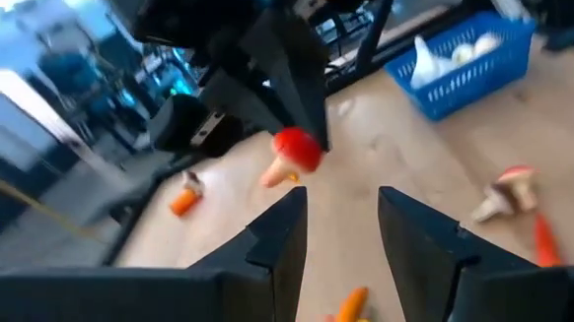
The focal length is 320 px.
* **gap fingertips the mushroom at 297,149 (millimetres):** 51
